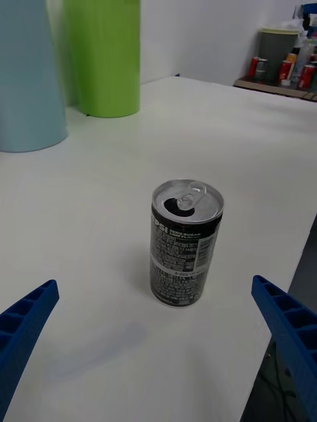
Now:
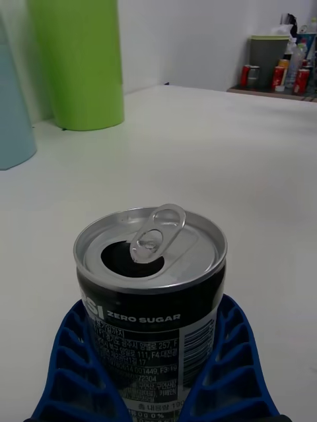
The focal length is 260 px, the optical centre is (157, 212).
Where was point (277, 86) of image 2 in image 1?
[283, 80]
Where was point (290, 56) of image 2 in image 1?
[298, 50]
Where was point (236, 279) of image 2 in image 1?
[222, 232]
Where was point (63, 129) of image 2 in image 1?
[87, 115]
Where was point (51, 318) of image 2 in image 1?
[97, 248]
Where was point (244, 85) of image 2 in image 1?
[252, 77]
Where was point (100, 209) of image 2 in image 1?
[125, 181]
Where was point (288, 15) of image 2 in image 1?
[301, 7]
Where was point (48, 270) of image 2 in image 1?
[91, 220]
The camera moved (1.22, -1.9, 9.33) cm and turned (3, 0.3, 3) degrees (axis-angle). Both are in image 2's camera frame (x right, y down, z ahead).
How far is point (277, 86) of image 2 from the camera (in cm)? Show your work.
In image 1: (283, 80)
Lens distortion: small
Without the rotation = (283, 80) rotated by (-3, -0.3, -3) degrees = (272, 91)
Shift in x = 272 - 277 = -5 px, too small to triangulate
Depth ≈ 140.5 cm
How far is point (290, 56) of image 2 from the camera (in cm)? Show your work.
In image 1: (298, 50)
Lens distortion: small
Without the rotation = (298, 50) rotated by (-3, -0.3, -3) degrees = (284, 62)
Shift in x = 284 - 290 = -6 px, too small to triangulate
Depth ≈ 148.0 cm
